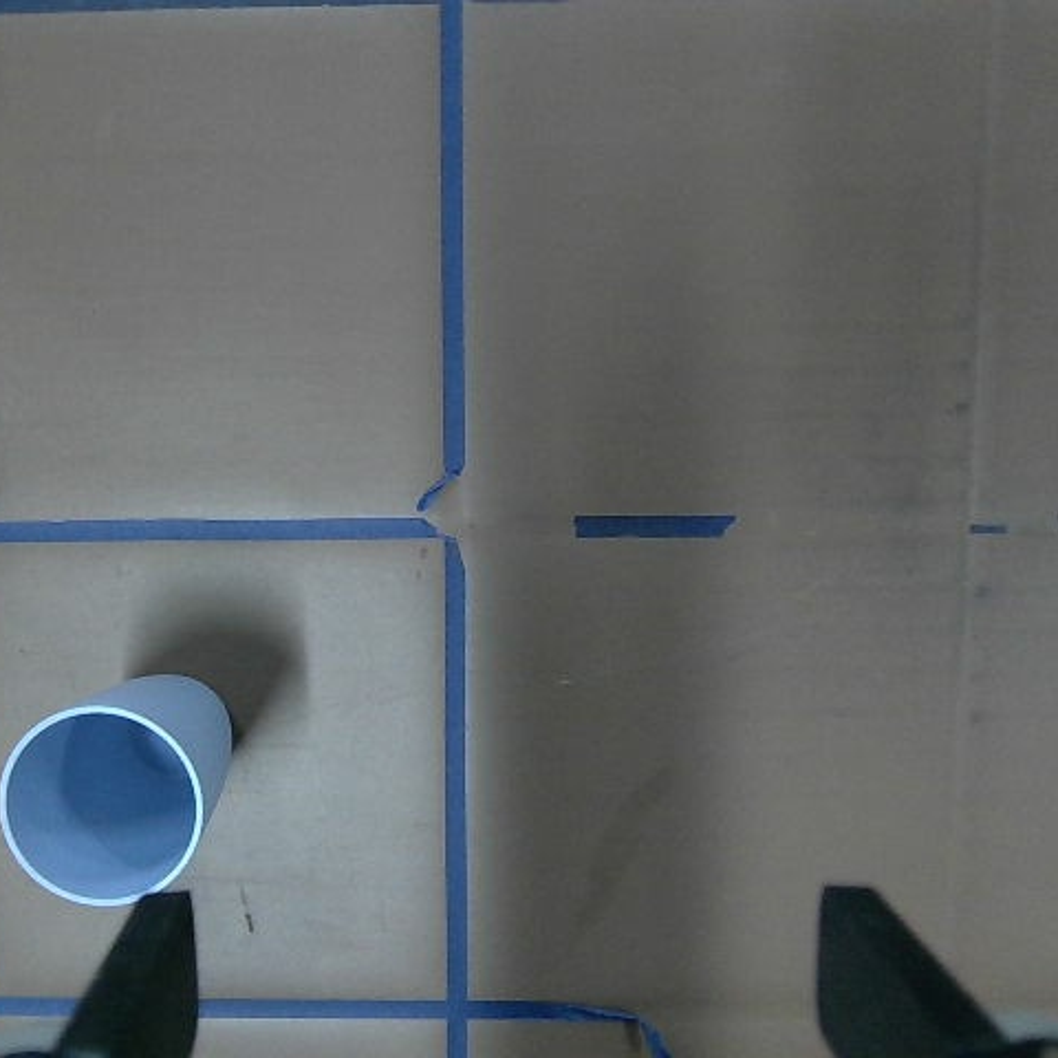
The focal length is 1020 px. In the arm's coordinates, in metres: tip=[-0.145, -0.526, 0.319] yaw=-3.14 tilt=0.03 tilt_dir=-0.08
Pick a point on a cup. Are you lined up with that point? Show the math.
Cup: at (111, 787)
Where the gripper would land: (482, 584)
Gap right in the image ≈ -0.169 m
Gap up in the image ≈ -0.088 m
Image right, in the arm's axes = (cos(yaw), sin(yaw)) = (cos(-3.14), sin(-3.14)) = (-1.000, -0.002)
Image up, in the arm's axes = (-sin(yaw), cos(yaw)) = (0.002, -1.000)
Move = gap right × image right + gap up × image up = -0.169 × (-1.000, -0.002) + (-0.088) × (0.002, -1.000) = (0.169, 0.088) m
Target = tip + move = (-0.145, -0.526) + (0.169, 0.088) = (0.024, -0.438) m
Distance to move = √(0.169² + 0.088²) = 0.191 m
Lined up (within 0.02 m)? 0.191 ≥ 0.02, so no
